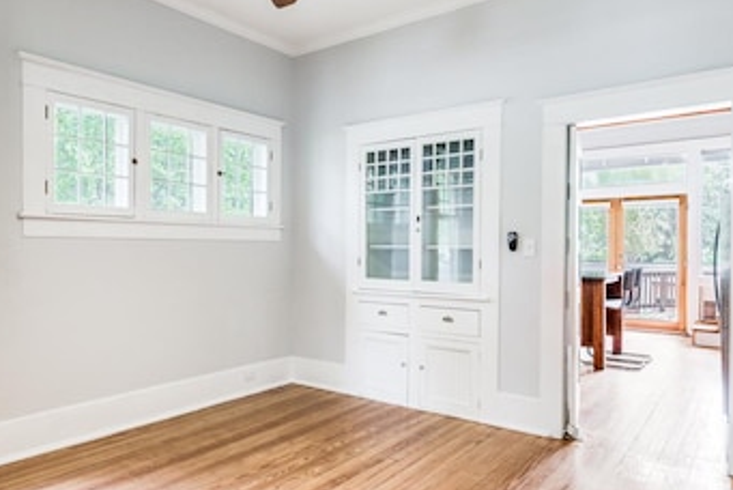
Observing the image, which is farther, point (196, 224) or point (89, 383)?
point (196, 224)

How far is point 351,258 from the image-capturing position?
4.92m

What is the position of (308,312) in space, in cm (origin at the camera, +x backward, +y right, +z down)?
(-519, -57, 63)

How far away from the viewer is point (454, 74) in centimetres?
439

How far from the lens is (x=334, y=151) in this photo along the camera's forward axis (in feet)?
16.6

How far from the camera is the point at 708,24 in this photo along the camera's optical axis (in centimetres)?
346

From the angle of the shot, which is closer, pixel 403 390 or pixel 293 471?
pixel 293 471

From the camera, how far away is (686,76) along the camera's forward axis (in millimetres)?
3481

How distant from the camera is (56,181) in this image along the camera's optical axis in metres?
3.40

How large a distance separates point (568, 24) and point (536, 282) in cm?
176

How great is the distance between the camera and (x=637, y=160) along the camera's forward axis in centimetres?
916

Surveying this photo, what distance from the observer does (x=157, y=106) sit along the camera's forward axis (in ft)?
13.1

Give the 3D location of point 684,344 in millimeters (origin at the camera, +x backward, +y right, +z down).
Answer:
(-7660, 4081, 1301)

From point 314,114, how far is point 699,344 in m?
5.83

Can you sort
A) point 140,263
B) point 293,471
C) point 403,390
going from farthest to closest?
1. point 403,390
2. point 140,263
3. point 293,471

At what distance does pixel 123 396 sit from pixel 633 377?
15.5 ft

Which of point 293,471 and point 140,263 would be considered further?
point 140,263

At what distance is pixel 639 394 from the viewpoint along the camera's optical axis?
509cm

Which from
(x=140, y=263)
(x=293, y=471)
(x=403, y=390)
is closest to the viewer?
(x=293, y=471)

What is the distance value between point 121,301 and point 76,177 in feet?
2.97

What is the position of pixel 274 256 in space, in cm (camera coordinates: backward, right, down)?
(-508, -88, 11)

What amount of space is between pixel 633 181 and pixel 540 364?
6420mm

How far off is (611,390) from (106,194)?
14.9 ft
